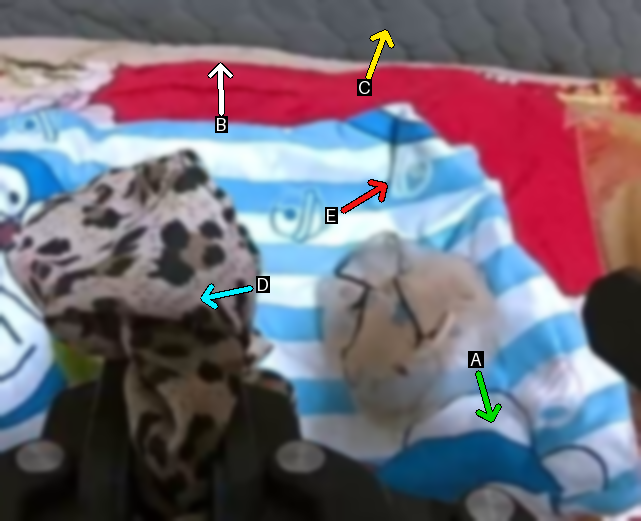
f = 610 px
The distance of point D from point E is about 294 millimetres.
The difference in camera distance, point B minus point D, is 391 millimetres.
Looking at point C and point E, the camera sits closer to point E.
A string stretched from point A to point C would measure 421 millimetres.
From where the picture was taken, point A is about 293 millimetres away.
